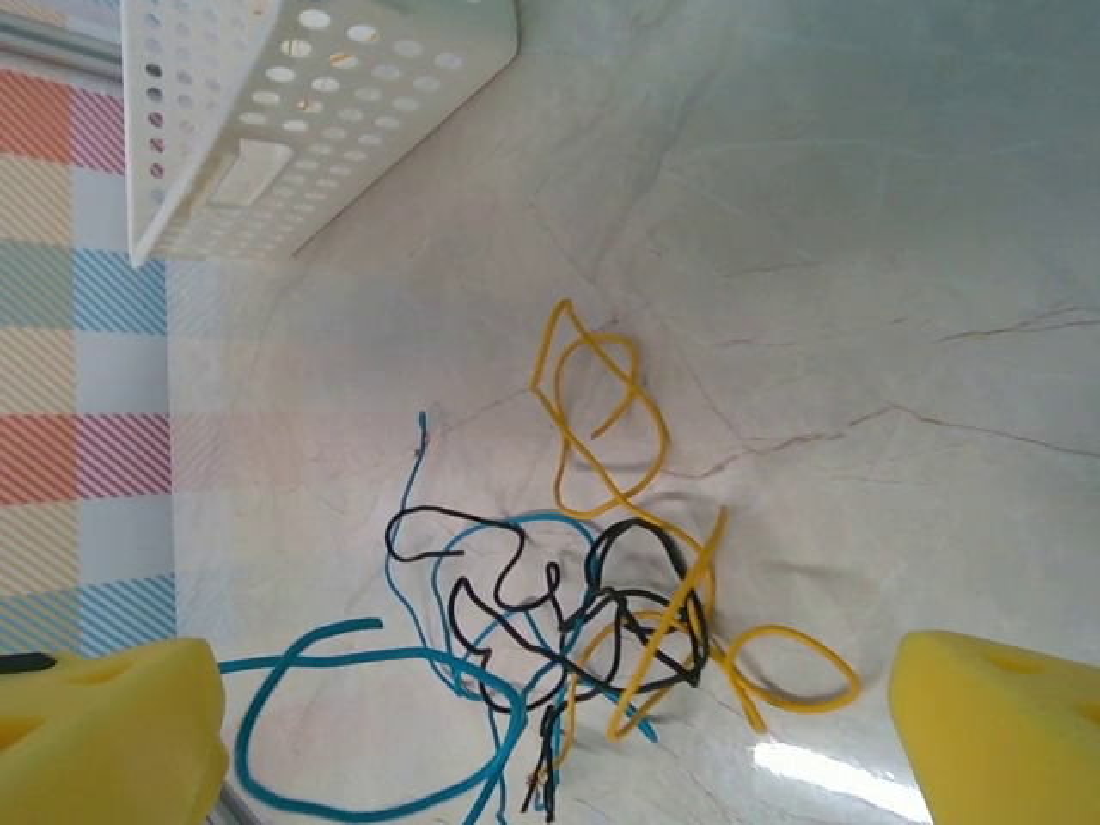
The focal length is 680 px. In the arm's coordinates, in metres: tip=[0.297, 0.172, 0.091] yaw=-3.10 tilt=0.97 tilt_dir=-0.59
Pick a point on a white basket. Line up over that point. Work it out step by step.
White basket: at (272, 107)
Spot straight below the gripper: (840, 585)
Error right in the picture ≈ -0.151 m
Error up in the picture ≈ 0.144 m
Picture right, in the arm's axes = (cos(yaw), sin(yaw)) = (cos(-3.10), sin(-3.10)) = (-0.999, -0.042)
Picture up, in the arm's axes = (-sin(yaw), cos(yaw)) = (0.042, -0.999)
Move = error right × picture right + error up × picture up = -0.151 × (-0.999, -0.042) + 0.144 × (0.042, -0.999) = (0.157, -0.138) m
Goal = tip + move = (0.297, 0.172) + (0.157, -0.138) = (0.454, 0.034) m
Distance to move = √(0.157² + (-0.138)²) = 0.209 m
Lined up before the move (within 0.02 m)? 0.209 ≥ 0.02, so no
